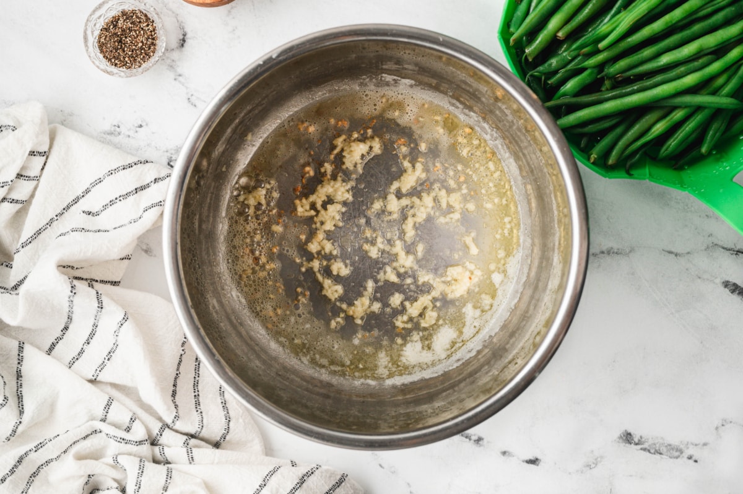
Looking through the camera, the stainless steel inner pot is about 48 cm away.
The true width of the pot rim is 23 cm.
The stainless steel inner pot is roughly 24 cm across.
